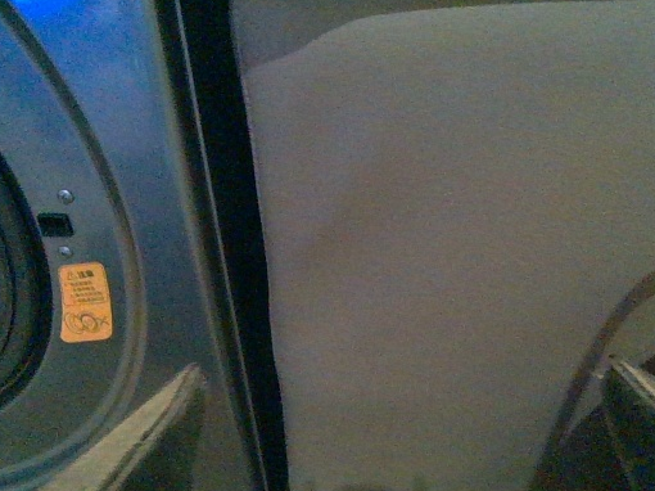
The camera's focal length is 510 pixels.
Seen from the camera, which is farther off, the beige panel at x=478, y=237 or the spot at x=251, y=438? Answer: the spot at x=251, y=438
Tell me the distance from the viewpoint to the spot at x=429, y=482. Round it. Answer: approximately 40 cm
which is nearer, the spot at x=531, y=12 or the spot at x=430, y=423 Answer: the spot at x=531, y=12
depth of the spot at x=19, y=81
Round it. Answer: approximately 26 cm
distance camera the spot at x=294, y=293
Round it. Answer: approximately 34 cm
